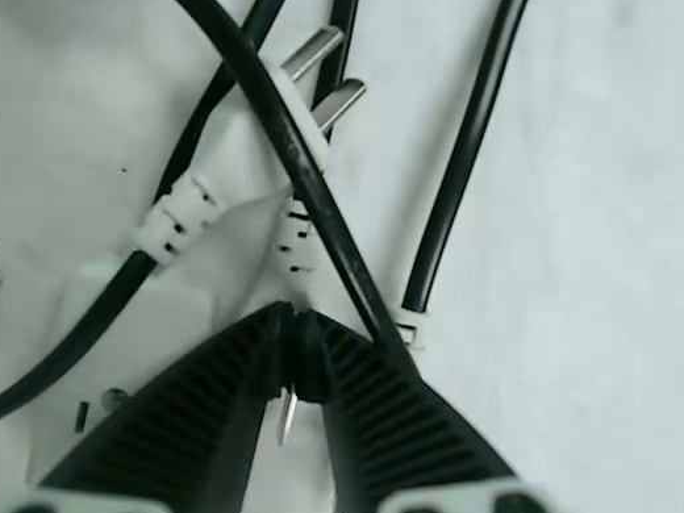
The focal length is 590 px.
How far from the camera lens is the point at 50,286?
0.416 ft

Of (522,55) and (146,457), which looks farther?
(522,55)

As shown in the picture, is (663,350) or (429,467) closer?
(429,467)

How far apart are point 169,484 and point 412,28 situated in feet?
0.309

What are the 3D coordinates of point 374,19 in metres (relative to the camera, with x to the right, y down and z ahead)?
(0.006, -0.048, 0.119)

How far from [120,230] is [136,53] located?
0.036 metres

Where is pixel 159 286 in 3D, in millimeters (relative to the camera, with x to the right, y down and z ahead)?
(-37, 6, 120)

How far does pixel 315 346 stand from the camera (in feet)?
0.364

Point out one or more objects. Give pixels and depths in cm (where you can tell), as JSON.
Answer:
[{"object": "black cord", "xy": [292, 145]}, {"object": "white outlet block", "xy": [113, 342], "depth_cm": 11.9}]

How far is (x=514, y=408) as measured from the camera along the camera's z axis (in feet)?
0.455

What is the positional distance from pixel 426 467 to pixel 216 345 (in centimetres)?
4.5

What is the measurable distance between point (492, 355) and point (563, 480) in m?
0.037

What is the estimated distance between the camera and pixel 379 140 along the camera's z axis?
0.406 ft

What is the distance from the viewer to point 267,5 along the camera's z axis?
4.51 inches

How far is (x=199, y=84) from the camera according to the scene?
119 millimetres

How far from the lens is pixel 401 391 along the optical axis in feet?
0.327

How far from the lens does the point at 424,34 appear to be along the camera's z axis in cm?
12.0
